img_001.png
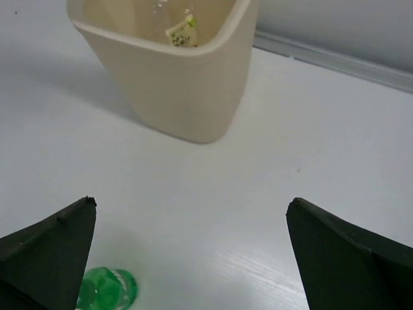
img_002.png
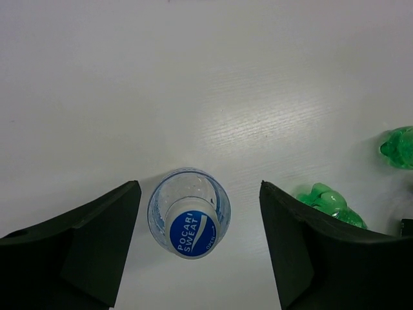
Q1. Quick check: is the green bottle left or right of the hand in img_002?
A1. Right.

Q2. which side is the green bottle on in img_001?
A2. Left.

